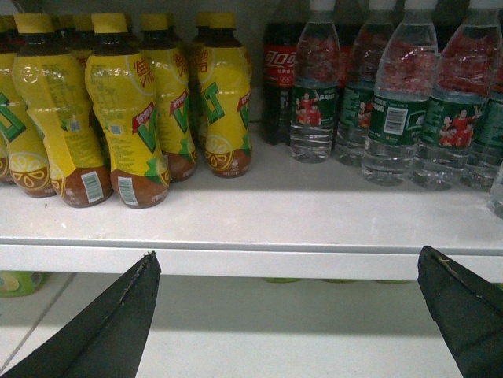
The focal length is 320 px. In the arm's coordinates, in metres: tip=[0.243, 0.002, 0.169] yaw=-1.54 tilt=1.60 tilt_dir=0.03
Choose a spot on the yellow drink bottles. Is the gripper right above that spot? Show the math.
Yellow drink bottles: at (126, 110)
Spot straight below the gripper: below the picture
Error right in the picture ≈ -0.138 m
Error up in the picture ≈ 0.239 m
Picture right, in the arm's axes = (cos(yaw), sin(yaw)) = (cos(-1.54), sin(-1.54)) = (0.031, -1.000)
Picture up, in the arm's axes = (-sin(yaw), cos(yaw)) = (1.000, 0.031)
Move = error right × picture right + error up × picture up = -0.138 × (0.031, -1.000) + 0.239 × (1.000, 0.031) = (0.235, 0.145) m
Target = tip + move = (0.243, 0.002) + (0.235, 0.145) = (0.478, 0.147) m
Length of the move = √(0.235² + 0.145²) = 0.276 m
Lined up (within 0.02 m)? 0.276 ≥ 0.02, so no
